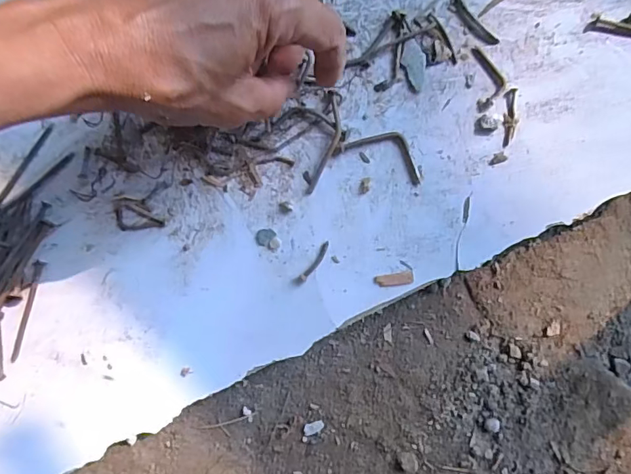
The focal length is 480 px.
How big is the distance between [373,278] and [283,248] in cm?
6.4

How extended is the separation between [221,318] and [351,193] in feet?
0.406

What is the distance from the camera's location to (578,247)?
1.122ft

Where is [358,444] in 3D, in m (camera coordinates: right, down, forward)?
(0.031, 0.152, 0.351)

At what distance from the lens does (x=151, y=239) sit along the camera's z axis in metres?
0.333

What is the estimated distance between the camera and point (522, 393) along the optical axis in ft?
1.128

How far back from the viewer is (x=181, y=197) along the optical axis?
331 mm

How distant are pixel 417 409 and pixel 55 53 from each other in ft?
1.016

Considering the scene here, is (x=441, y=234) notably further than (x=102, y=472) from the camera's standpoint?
No

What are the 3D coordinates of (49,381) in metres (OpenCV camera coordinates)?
(-0.187, 0.101, 0.338)

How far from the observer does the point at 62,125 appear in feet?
1.096

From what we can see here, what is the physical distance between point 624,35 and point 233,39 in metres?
0.246

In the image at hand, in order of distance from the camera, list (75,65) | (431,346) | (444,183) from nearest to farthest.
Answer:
(75,65) < (444,183) < (431,346)

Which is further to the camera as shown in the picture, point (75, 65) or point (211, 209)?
point (211, 209)

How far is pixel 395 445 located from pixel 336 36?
0.279m

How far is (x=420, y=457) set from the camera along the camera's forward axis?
0.349m

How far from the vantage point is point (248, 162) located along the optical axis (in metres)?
0.326

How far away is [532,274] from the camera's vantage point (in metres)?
0.344

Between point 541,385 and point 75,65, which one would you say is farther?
point 541,385

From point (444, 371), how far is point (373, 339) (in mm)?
56

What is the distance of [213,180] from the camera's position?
12.93 inches

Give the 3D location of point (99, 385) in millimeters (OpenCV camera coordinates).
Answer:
(-152, 105, 338)

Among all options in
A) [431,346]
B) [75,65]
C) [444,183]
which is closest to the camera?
[75,65]
